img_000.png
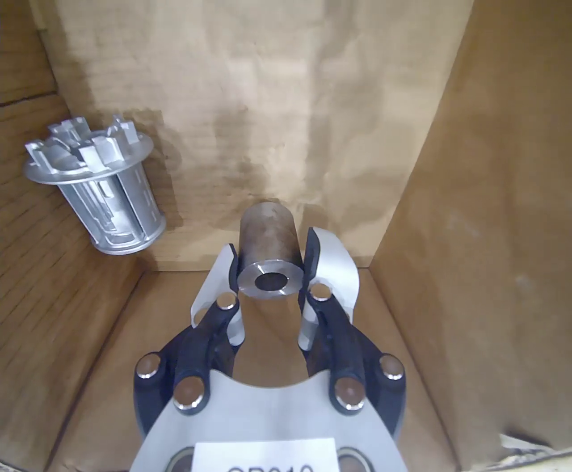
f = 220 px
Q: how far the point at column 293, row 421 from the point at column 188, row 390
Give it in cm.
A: 3.2 cm
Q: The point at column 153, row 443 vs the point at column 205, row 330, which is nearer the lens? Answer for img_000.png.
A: The point at column 153, row 443
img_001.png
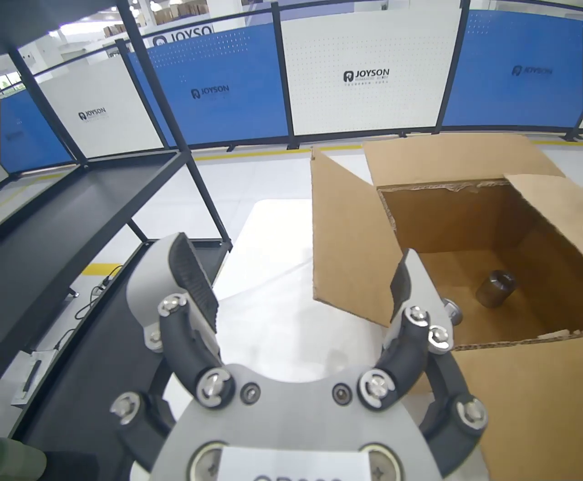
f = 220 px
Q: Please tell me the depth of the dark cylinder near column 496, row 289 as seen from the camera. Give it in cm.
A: 30.3 cm
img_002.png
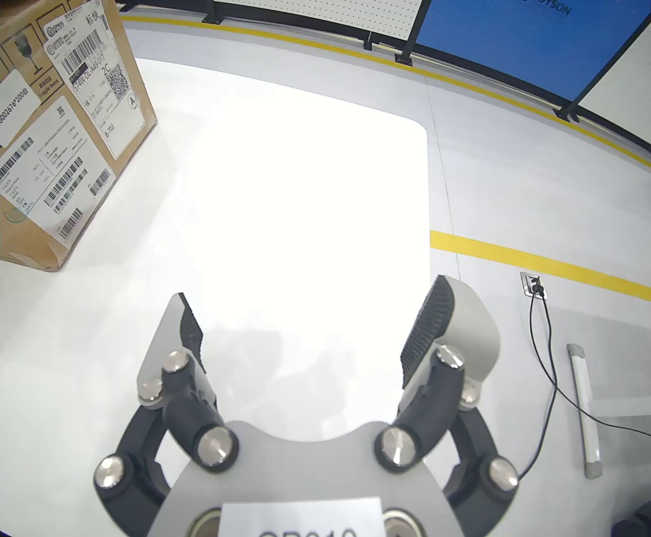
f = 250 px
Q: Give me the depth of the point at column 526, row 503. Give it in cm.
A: 69.0 cm
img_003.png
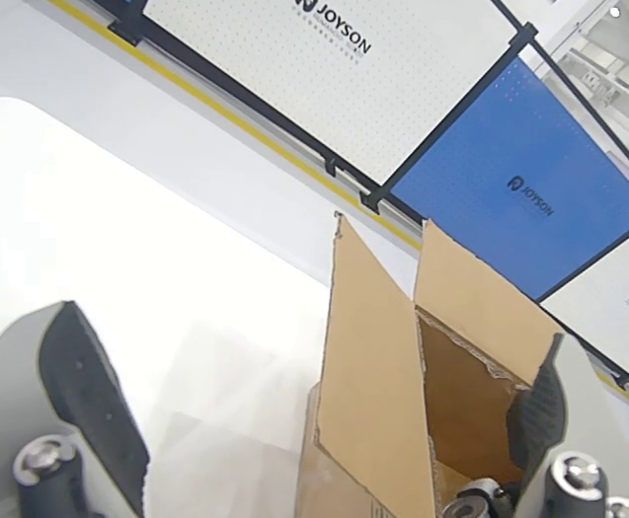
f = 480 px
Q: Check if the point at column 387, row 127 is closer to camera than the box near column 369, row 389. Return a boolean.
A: False
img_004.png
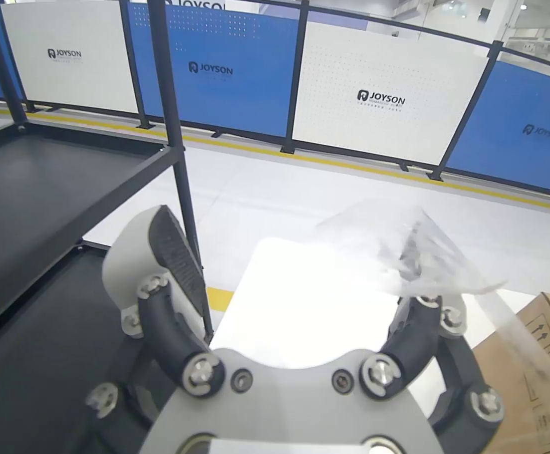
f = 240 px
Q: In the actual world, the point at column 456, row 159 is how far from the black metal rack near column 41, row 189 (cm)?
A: 273.1 cm
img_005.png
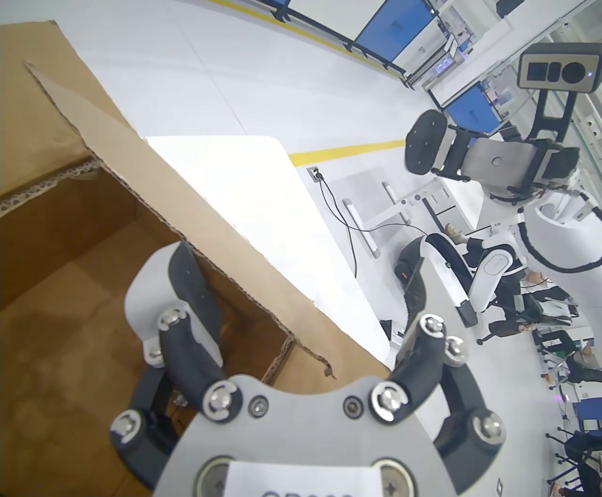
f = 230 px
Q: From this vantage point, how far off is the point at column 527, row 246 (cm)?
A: 25.4 cm
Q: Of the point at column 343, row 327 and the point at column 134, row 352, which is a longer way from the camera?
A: The point at column 343, row 327
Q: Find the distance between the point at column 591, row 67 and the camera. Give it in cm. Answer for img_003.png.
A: 596.4 cm
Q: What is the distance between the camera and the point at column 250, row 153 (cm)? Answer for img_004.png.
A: 217.9 cm
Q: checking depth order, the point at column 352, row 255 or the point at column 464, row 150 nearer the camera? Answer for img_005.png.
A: The point at column 464, row 150
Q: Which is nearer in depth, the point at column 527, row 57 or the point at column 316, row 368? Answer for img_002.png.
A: The point at column 316, row 368
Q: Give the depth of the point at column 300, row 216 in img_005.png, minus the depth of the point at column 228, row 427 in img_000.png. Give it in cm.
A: 45.2 cm
